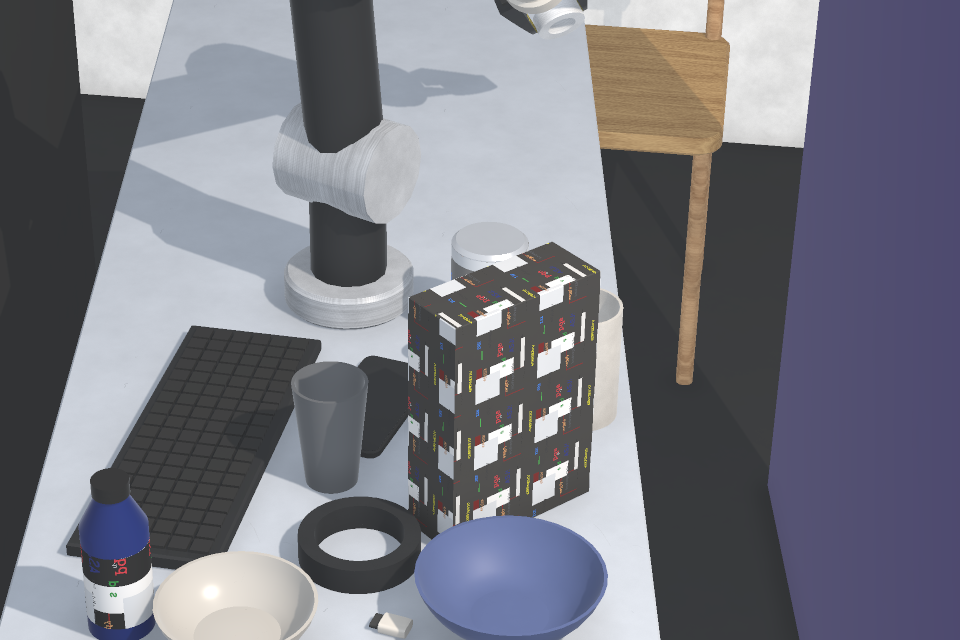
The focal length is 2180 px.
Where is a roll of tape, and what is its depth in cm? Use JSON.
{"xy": [559, 20], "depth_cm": 239.7}
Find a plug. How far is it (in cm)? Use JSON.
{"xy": [392, 624], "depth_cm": 174.8}
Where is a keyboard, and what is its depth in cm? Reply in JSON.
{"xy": [209, 438], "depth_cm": 195.2}
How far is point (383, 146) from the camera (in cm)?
206.2
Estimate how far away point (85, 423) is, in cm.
199.9
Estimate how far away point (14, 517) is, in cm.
260.7
